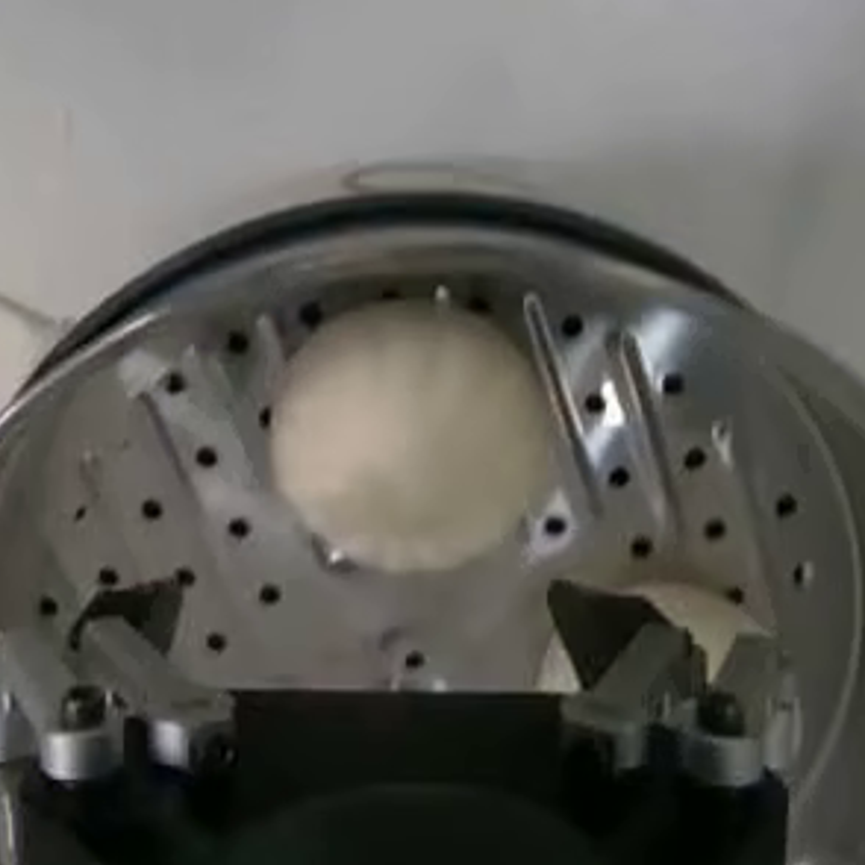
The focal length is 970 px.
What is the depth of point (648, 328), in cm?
27.4
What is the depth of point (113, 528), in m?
0.300
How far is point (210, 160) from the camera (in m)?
0.406
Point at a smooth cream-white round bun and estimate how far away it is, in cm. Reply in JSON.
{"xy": [413, 431], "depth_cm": 24.1}
